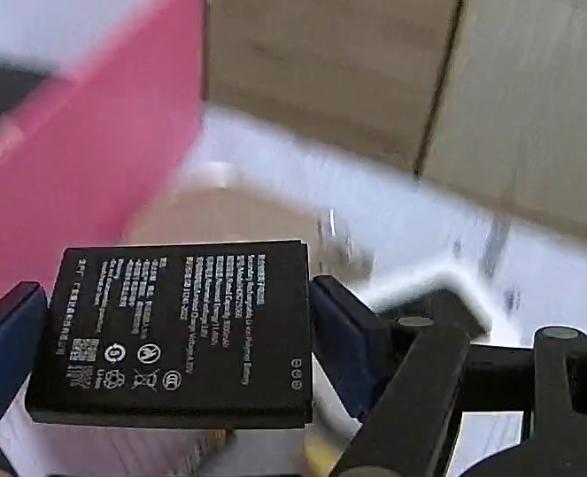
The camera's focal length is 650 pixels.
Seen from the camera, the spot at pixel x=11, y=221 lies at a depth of 7.6 inches.
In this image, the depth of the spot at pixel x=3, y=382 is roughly 4.1 inches.
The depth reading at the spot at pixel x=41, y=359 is 4.7 inches.
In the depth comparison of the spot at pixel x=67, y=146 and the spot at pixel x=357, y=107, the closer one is the spot at pixel x=67, y=146.
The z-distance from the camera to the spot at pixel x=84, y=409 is 4.5 inches.
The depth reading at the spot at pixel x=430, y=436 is 3.0 inches.
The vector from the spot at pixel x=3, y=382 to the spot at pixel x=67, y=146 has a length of 4.9 inches.
